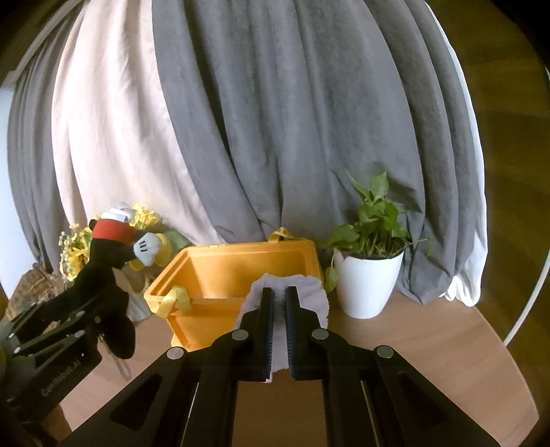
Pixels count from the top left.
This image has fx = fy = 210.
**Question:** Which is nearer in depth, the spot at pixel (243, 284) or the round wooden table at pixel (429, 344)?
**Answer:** round wooden table at pixel (429, 344)

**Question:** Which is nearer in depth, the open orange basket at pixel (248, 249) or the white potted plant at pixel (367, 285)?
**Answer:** white potted plant

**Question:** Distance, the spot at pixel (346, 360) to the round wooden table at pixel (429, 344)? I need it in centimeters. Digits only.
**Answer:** 38.7

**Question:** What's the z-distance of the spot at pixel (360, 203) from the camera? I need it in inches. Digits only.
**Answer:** 18.0

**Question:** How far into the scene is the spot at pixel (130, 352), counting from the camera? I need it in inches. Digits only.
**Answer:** 4.6

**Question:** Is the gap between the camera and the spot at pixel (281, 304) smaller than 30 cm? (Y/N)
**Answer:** Y.

